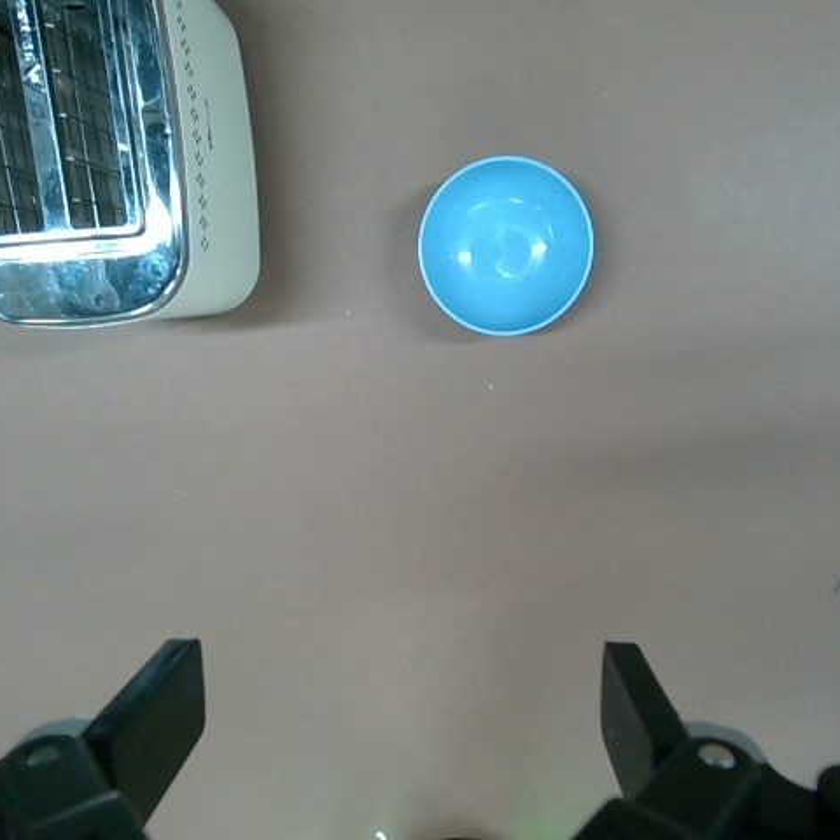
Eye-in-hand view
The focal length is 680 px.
In the tool frame, the toaster at [86, 132] is offset from the fingertips by 21.6 cm to the left, 22.5 cm up and 28.0 cm forward.
